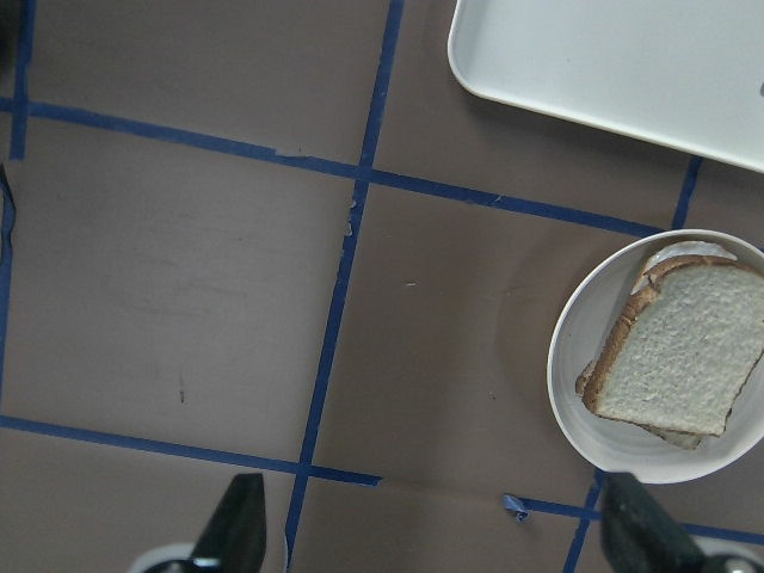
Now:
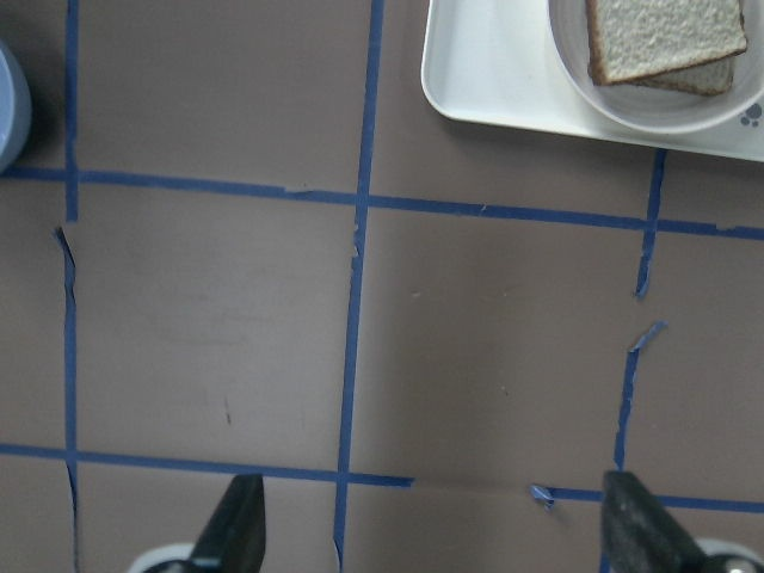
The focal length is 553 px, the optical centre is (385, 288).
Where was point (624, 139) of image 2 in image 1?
[659, 143]
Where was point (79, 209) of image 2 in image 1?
[26, 146]
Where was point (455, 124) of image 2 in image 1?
[478, 102]
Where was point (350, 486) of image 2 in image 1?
[310, 479]
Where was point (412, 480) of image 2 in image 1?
[379, 479]
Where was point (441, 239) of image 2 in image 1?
[445, 228]
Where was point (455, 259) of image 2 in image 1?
[457, 252]
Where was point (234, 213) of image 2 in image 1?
[213, 169]
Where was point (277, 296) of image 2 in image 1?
[254, 270]
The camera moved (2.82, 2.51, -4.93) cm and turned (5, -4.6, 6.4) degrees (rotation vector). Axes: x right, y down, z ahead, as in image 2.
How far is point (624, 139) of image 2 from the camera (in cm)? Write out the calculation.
Match in image 1: (659, 143)
Lens distortion: small
Corrected for the turn = (659, 143) rotated by (-5, 4.6, -6.4) degrees = (694, 156)
Shift in x = 694 - 624 = 70 px
Pixels from centre = 694 - 385 = 309 px
Depth = (focal length * move right - pixels from centre * move ahead) / shift = (553 * 2.82 - 309 * (-4.93)) / 70 = (1559.46 - (-1523.37)) / 70 = 3082.83 / 70 = 44.0 cm
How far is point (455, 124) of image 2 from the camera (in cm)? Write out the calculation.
Match in image 1: (478, 102)
Lens distortion: small
Corrected for the turn = (478, 102) rotated by (-5, 4.6, -6.4) degrees = (503, 140)
Shift in x = 503 - 455 = 48 px
Pixels from centre = 503 - 385 = 118 px
Depth = (focal length * move right - pixels from centre * move ahead) / shift = (553 * 2.82 - 118 * (-4.93)) / 48 = (1559.46 - (-581.74)) / 48 = 2141.2 / 48 = 44.6 cm
